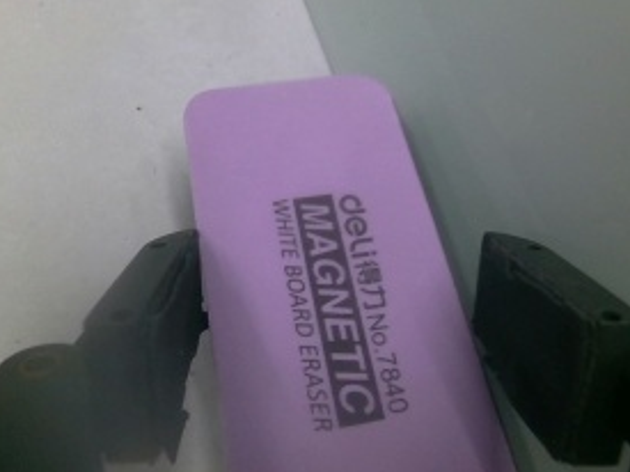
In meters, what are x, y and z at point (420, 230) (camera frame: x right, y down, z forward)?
(0.022, -0.001, 0.105)

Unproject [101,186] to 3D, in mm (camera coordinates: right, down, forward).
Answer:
(-58, -13, 132)

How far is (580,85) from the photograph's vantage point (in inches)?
3.63

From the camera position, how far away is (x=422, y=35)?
0.412ft

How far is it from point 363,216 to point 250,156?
0.086ft

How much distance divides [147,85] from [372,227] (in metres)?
0.088

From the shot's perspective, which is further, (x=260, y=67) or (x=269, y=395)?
(x=260, y=67)

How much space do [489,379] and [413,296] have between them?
0.79 inches

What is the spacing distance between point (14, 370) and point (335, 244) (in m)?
0.061

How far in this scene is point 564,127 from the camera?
0.095m

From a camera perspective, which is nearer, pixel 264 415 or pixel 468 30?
pixel 264 415

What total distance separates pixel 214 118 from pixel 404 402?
0.066m

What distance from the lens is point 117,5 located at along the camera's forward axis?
0.161m

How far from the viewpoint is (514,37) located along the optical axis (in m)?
0.104

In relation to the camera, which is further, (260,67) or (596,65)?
(260,67)

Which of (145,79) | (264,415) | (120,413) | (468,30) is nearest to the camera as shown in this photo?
(120,413)

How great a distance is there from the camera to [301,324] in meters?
0.095

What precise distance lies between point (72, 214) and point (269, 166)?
0.061 meters

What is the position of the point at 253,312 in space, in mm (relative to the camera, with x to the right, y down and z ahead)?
(-12, 15, 95)

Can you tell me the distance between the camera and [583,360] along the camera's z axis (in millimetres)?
66

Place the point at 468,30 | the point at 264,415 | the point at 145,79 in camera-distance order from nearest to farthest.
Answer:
the point at 264,415 < the point at 468,30 < the point at 145,79

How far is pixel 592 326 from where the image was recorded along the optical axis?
2.56 inches

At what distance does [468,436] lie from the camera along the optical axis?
0.267ft
